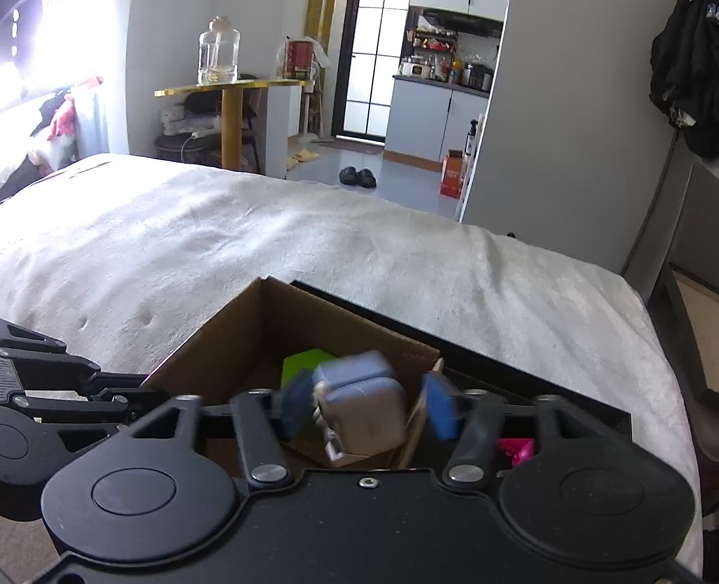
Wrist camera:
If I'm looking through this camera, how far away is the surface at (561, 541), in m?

The camera is 0.034 m from the surface at (561, 541).

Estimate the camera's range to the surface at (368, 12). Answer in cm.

About 229.9 cm from the camera.

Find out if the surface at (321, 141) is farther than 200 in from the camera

No.

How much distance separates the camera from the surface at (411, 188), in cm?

The depth is 213.6 cm.

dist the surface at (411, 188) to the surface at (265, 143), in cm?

Best guess: 99.0 cm.

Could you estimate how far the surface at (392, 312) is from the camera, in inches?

Somewhere near 16.2 in.

